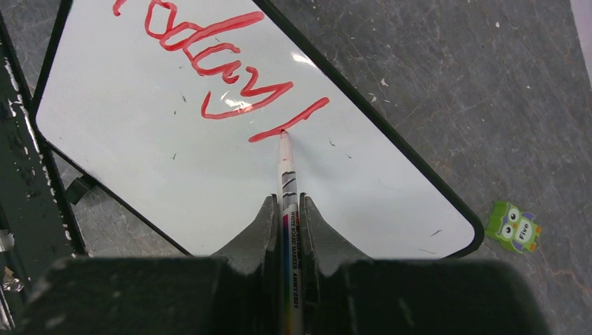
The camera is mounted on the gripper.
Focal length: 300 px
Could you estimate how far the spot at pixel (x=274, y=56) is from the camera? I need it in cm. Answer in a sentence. From the lens, the spot at pixel (x=274, y=56) is about 17.0 cm away.
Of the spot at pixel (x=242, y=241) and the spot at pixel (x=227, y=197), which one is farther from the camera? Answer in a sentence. Comparing how far the spot at pixel (x=227, y=197) and the spot at pixel (x=242, y=241) are from the camera, the farther is the spot at pixel (x=227, y=197).
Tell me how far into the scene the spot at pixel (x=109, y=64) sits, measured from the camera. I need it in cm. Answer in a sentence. The spot at pixel (x=109, y=64) is at a depth of 19.7 cm.
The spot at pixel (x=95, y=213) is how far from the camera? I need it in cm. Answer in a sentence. The spot at pixel (x=95, y=213) lies at roughly 27.6 cm from the camera.
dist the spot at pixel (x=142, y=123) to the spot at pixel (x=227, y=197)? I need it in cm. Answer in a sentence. A string stretched from the spot at pixel (x=142, y=123) to the spot at pixel (x=227, y=197) would measure 8.0 cm.
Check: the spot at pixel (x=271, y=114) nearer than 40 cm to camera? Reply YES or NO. YES
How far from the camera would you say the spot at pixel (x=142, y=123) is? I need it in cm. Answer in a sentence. The spot at pixel (x=142, y=123) has a depth from the camera of 21.4 cm.
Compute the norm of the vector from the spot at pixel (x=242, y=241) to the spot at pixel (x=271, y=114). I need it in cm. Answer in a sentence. As the crow flies, the spot at pixel (x=242, y=241) to the spot at pixel (x=271, y=114) is 11.5 cm.
